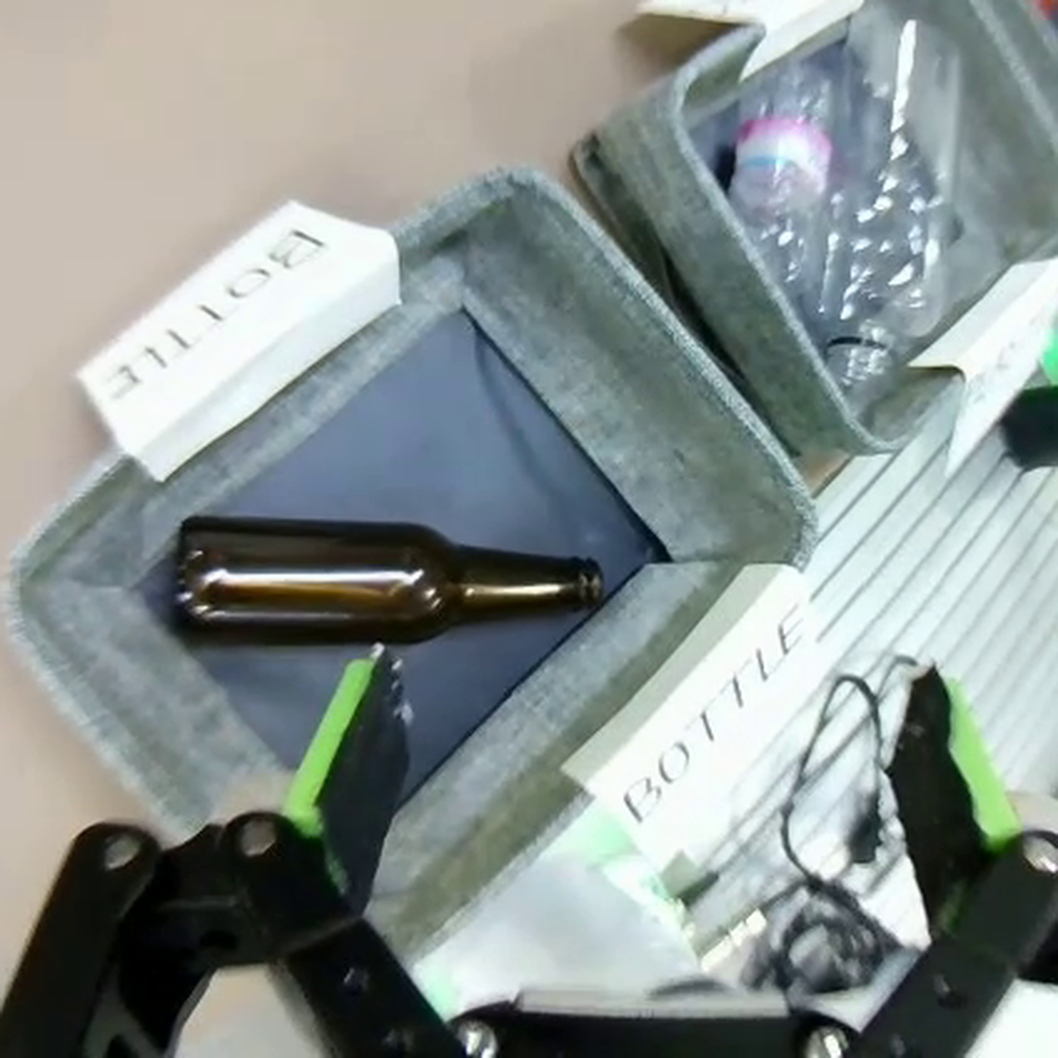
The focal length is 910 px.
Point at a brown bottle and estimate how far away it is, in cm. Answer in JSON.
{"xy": [280, 582], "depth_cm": 36.0}
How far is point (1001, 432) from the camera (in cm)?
79.6
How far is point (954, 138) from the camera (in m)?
0.560
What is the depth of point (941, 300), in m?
0.561
